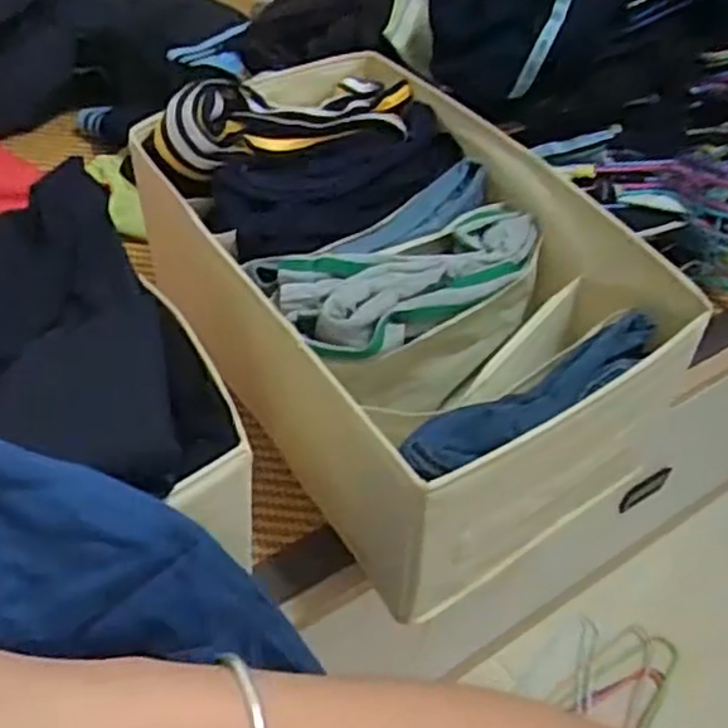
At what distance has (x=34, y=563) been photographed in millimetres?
382

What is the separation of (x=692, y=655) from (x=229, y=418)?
68.4 cm

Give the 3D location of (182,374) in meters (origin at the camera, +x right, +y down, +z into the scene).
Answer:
(-0.107, 0.006, 0.484)

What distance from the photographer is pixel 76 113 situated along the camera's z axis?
3.273ft

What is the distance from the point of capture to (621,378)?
512 millimetres

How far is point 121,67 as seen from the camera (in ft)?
3.389

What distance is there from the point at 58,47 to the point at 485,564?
0.792 meters

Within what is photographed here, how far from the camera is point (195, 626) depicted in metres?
0.476

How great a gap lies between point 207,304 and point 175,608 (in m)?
0.311

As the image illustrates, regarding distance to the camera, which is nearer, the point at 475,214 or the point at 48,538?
the point at 48,538

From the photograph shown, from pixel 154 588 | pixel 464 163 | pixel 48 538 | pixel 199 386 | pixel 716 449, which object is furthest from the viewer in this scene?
pixel 716 449

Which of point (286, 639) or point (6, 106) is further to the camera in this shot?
point (6, 106)

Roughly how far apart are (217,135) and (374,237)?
0.498 ft

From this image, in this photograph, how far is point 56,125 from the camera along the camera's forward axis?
1.011m

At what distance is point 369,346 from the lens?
0.555m

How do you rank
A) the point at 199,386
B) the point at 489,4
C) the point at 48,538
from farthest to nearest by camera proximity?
the point at 489,4 > the point at 199,386 > the point at 48,538

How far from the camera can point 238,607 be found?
19.32 inches

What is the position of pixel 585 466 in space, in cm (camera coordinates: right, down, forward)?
(14.8, 6.9, 55.5)

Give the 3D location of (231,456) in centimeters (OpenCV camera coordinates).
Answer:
(-7.2, 5.0, 44.6)

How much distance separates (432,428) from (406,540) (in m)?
0.078

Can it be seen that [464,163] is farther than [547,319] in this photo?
Yes

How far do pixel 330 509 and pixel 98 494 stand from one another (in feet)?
0.861

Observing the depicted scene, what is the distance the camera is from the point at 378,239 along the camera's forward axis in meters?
0.662
